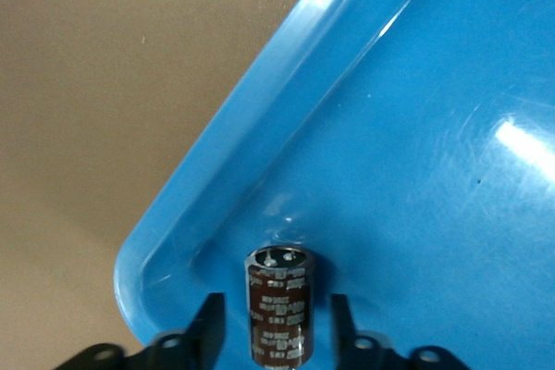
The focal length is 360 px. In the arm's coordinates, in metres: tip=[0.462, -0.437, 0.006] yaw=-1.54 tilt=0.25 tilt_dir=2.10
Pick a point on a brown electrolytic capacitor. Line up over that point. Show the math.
Brown electrolytic capacitor: pixel (280, 319)
Going straight down, the gripper lands at: (276, 325)
Offset right in the image ≈ 0.007 m
Offset up in the image ≈ 0.015 m
Image right, in the arm's axes = (cos(yaw), sin(yaw)) = (cos(-1.54), sin(-1.54)) = (0.031, -1.000)
Image up, in the arm's axes = (-sin(yaw), cos(yaw)) = (1.000, 0.031)
Move = offset right × image right + offset up × image up = 0.007 × (0.031, -1.000) + 0.015 × (1.000, 0.031) = (0.015, -0.007) m
Target = tip + move = (0.462, -0.437) + (0.015, -0.007) = (0.477, -0.444) m
Distance to move = √(0.015² + (-0.007)²) = 0.017 m
Already lined up (within 0.02 m)? 0.017 < 0.02, so yes
